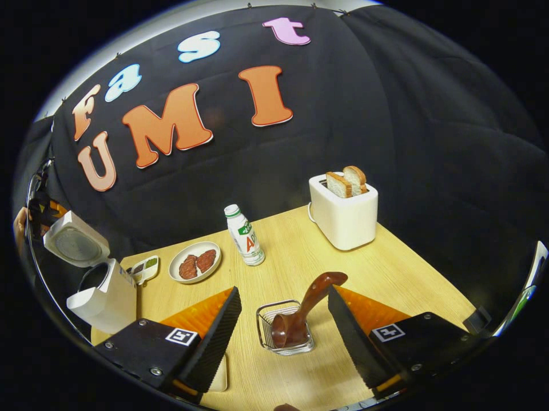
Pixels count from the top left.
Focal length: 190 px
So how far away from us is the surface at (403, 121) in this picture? 57.4 centimetres
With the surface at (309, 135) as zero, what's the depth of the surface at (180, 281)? -20.5 centimetres
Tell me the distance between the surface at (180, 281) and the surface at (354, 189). 56.7 centimetres
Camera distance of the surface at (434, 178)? 55.3 centimetres
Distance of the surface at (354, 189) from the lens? 41.5 centimetres
